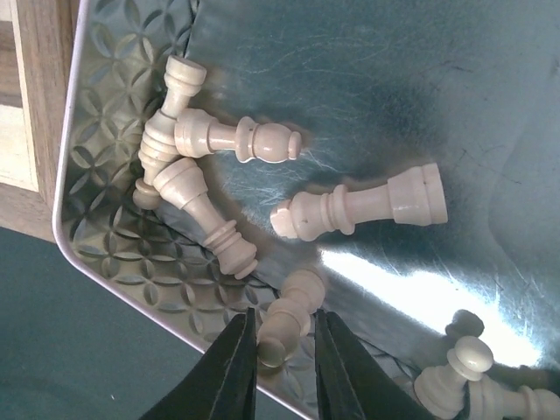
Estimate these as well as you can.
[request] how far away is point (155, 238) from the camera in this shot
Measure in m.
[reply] Point (155, 238) sits about 0.136 m away.
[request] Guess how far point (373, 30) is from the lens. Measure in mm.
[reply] The camera is 104 mm from point (373, 30).
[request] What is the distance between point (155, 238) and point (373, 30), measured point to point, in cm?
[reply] My estimate is 10.7 cm.
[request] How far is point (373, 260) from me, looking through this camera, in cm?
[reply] Somewhere near 12.3 cm.
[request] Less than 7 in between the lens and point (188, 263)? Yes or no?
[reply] yes
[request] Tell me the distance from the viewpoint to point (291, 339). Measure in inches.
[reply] Around 3.8 in.
